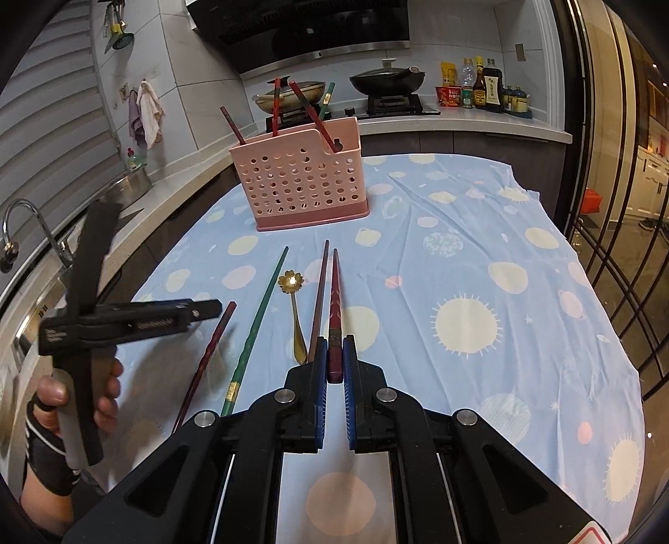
<question>Determine the additional camera distance of the pink perforated utensil holder @ 303,180 over the gold flower spoon @ 294,312. Answer in centimetres. Format: JSON</question>
<answer>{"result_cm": 8.0}</answer>
<question>How far off is the green chopstick @ 257,318 from whoever took this picture in centimetres? Format: JSON</question>
<answer>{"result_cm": 26.5}</answer>
<question>distance camera the dark red chopstick @ 209,352
Answer in centimetres. Format: JSON</question>
<answer>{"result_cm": 24.1}</answer>
<question>How much farther from the camera is the point at 431,93 than the point at 200,277 in centimetres? Format: JSON</question>
<answer>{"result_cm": 67.7}</answer>
<question>how far away is the point at 218,391 from the camera in this shot
Answer in centimetres. Format: JSON</question>
<answer>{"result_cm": 20.6}</answer>
<question>Depth estimate for the point at 511,334, please. Answer in centimetres. Format: JSON</question>
<answer>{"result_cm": 19.2}</answer>
<question>How far away does the point at 306,339 sit from the point where this was shot in centimetres? Format: JSON</question>
<answer>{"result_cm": 23.5}</answer>
